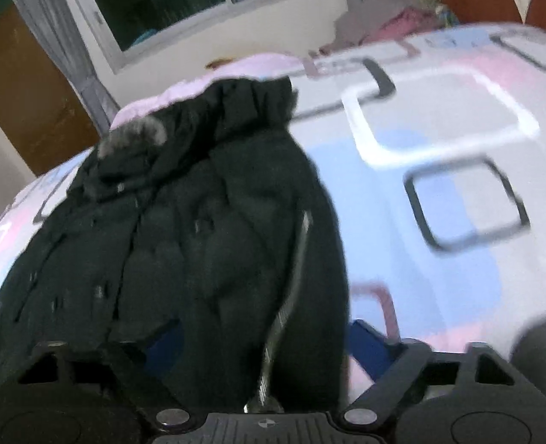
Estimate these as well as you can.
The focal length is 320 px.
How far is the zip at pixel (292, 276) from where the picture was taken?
226 mm

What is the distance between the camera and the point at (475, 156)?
286 mm

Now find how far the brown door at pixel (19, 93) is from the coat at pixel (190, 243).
2447 mm

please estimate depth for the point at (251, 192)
303 mm

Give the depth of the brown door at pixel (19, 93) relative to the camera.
1645 mm

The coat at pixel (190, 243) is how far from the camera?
278 mm

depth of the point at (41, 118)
1818 mm

